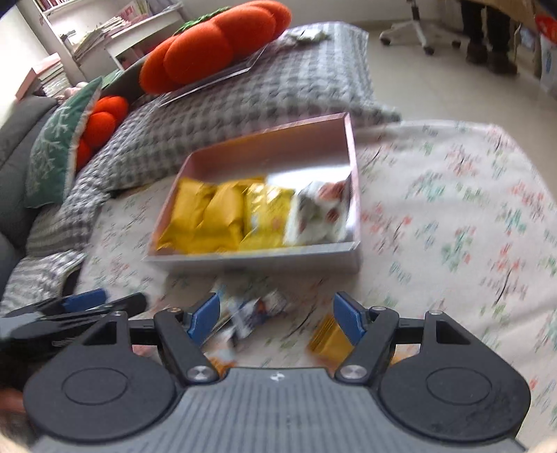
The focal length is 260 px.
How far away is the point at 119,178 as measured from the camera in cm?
47.8

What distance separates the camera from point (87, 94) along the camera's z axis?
50.9 centimetres

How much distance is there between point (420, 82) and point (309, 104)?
1.004 metres

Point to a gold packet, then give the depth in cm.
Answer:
(331, 340), 20.0 cm

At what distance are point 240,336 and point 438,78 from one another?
4.410 feet

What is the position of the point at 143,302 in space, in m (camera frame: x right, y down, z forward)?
(-0.127, 0.063, 0.220)

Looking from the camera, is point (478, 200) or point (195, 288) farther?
point (195, 288)

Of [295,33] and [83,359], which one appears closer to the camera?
[83,359]

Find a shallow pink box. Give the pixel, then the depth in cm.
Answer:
(264, 261), 23.9 cm

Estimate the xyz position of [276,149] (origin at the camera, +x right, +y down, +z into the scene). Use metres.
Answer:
(0.001, -0.126, 0.360)

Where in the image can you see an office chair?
(414,24)

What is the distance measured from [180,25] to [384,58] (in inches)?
63.54

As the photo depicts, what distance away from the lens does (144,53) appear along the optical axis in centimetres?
141.4

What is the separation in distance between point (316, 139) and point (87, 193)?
50.4 cm

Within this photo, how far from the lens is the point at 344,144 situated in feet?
1.056

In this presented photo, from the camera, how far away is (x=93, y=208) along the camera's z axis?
0.444 meters

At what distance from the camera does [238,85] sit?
408 millimetres

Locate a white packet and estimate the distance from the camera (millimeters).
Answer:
(320, 216), 225 millimeters

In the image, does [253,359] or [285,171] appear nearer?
[253,359]

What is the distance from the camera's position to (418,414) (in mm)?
38

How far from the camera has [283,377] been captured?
5.6cm
